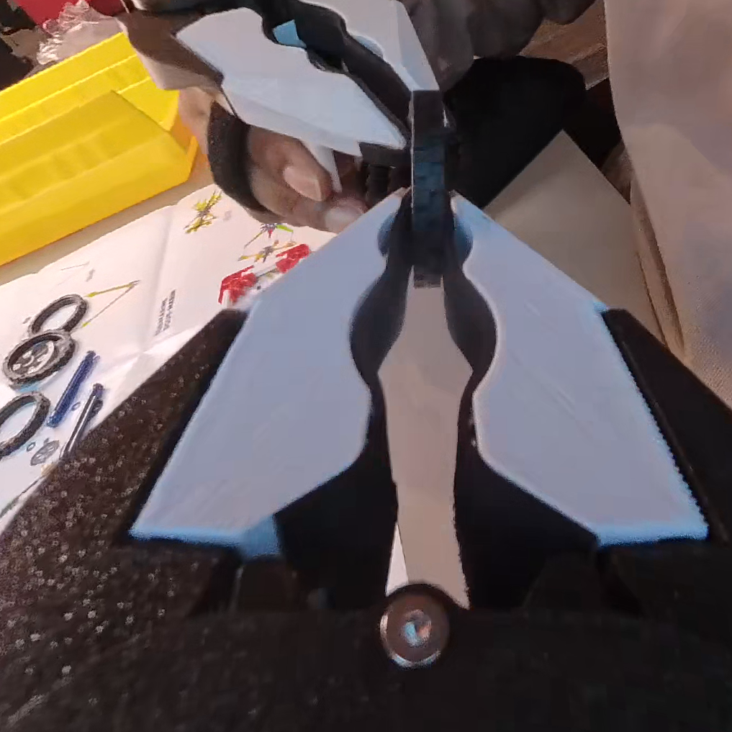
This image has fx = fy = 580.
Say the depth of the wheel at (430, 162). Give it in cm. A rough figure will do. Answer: around 12 centimetres
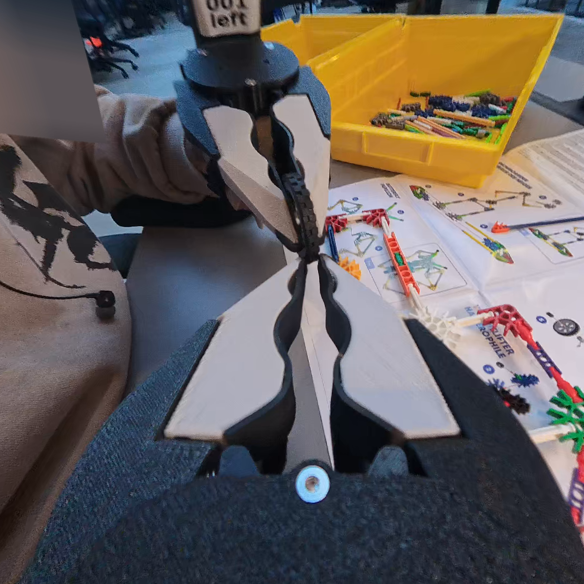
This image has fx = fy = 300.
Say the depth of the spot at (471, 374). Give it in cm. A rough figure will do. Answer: around 7 centimetres
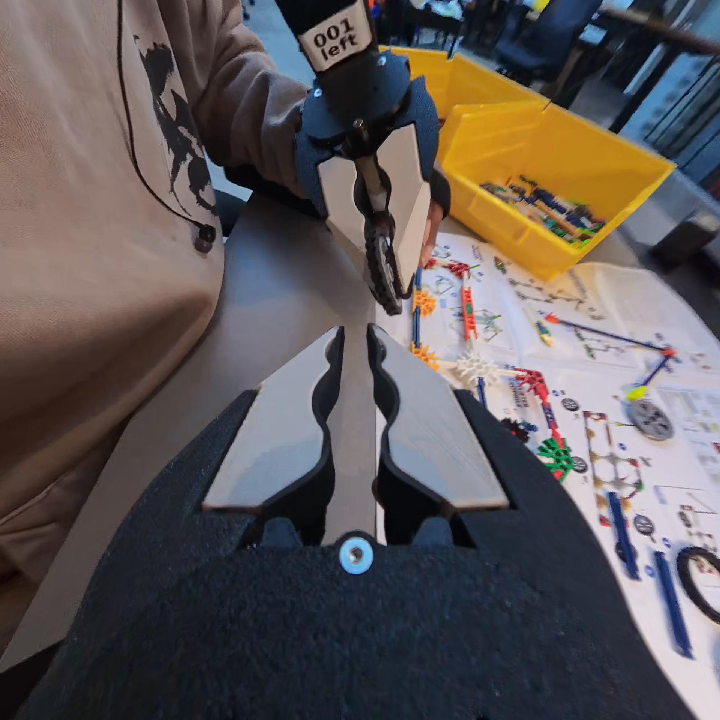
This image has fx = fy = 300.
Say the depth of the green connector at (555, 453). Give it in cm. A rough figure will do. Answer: around 22 centimetres
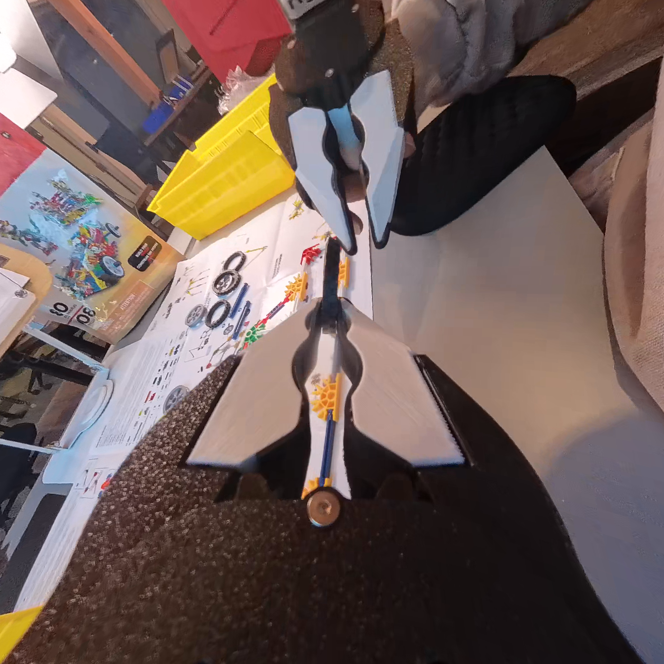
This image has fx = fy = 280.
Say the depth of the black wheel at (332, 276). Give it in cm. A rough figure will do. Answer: around 12 centimetres
